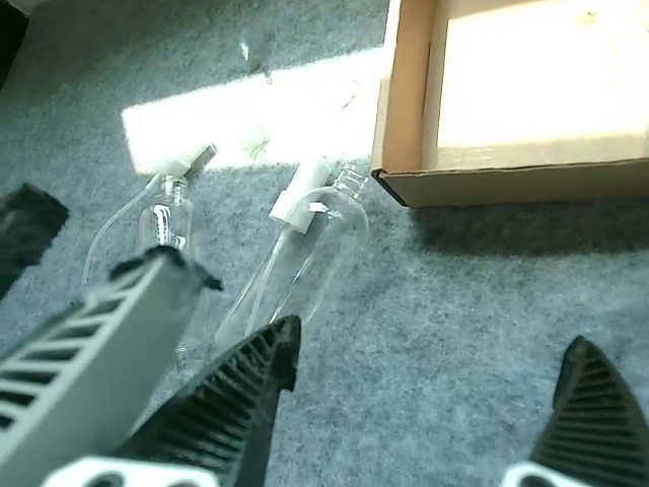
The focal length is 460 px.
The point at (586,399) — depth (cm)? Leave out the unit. 9.5
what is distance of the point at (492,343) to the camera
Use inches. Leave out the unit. 7.6
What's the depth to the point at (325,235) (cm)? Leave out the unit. 25.4
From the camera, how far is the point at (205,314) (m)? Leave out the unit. 0.281
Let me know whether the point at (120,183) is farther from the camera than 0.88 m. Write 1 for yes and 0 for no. 0
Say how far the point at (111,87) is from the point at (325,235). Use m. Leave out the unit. 0.307
